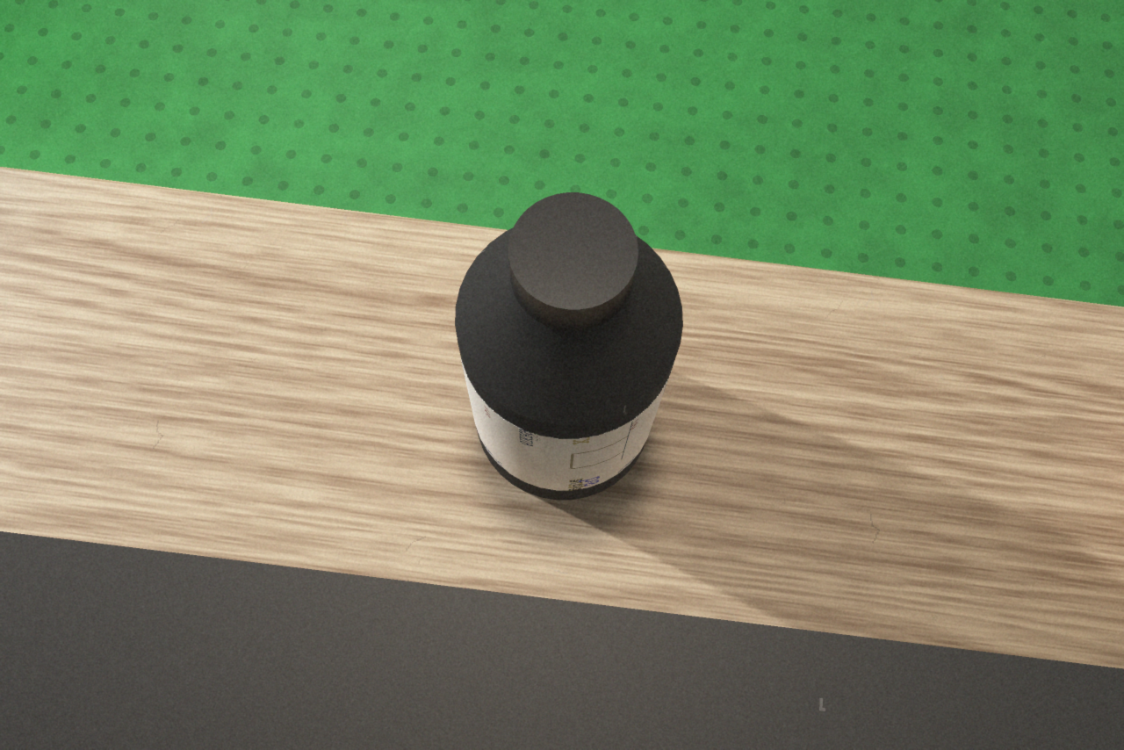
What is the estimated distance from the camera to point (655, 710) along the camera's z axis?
122 mm

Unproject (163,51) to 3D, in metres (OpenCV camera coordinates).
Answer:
(-0.506, -0.411, 1.277)

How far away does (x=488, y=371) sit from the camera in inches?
10.15

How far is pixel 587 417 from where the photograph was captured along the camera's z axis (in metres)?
0.26

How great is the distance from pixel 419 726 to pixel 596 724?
21mm

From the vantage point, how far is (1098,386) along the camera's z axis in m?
0.36

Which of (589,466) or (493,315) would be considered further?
(589,466)

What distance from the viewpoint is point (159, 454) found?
0.34m

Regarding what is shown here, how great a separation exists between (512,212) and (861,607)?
932mm

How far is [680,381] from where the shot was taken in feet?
1.17

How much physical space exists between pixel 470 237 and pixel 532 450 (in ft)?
0.38

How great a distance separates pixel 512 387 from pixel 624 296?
40 mm

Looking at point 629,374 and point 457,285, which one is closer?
point 629,374

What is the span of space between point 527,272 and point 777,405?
15.5 centimetres

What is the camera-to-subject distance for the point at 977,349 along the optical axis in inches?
14.30

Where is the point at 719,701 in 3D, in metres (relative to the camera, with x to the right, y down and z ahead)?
(0.019, 0.040, 0.122)

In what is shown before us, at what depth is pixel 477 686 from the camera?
0.12 meters

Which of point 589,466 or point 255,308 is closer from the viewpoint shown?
point 589,466

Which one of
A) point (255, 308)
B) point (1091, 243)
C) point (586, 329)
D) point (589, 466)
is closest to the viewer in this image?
point (586, 329)

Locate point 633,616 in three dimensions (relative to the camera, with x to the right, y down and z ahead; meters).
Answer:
(0.009, 0.030, 0.126)

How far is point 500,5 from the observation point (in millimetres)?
1310

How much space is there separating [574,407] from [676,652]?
0.439 feet

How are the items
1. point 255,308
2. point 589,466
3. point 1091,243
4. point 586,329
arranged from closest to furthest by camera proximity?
point 586,329
point 589,466
point 255,308
point 1091,243
